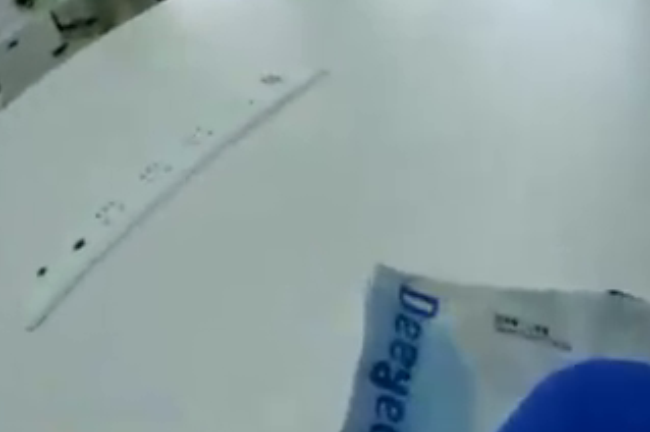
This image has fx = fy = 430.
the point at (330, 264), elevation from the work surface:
0.0 centimeters.
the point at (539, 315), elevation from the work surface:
1.5 centimeters.
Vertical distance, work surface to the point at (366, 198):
0.0 centimeters.
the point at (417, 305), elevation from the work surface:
2.4 centimeters.
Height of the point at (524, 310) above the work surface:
1.7 centimeters.
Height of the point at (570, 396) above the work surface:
1.6 centimeters.
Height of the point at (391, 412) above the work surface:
1.9 centimeters.
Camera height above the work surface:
15.5 centimeters.
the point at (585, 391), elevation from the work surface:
1.6 centimeters.
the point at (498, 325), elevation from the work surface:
1.6 centimeters.
